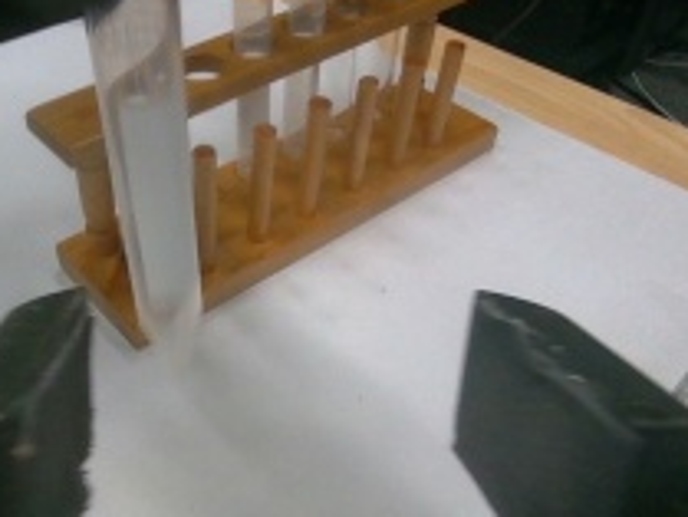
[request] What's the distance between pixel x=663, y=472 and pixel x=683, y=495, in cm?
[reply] It comes to 0.4 cm.
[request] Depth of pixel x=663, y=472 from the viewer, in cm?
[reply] Depth: 7.2 cm.
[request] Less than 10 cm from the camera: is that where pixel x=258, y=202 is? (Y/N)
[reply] N
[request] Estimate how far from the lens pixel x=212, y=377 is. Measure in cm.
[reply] Close to 28.5 cm.
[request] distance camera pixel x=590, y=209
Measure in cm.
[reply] Its depth is about 39.5 cm.
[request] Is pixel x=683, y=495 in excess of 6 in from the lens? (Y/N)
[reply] N
